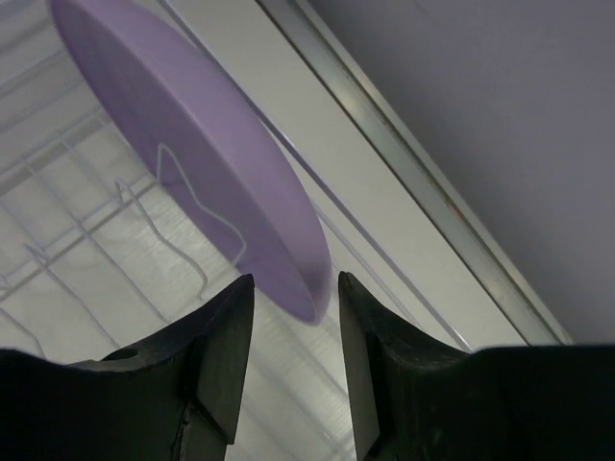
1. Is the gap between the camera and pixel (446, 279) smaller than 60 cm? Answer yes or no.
yes
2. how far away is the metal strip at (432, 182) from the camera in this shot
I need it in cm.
approx. 36.5 cm
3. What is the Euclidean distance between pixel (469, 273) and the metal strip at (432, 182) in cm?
approx. 9.1 cm
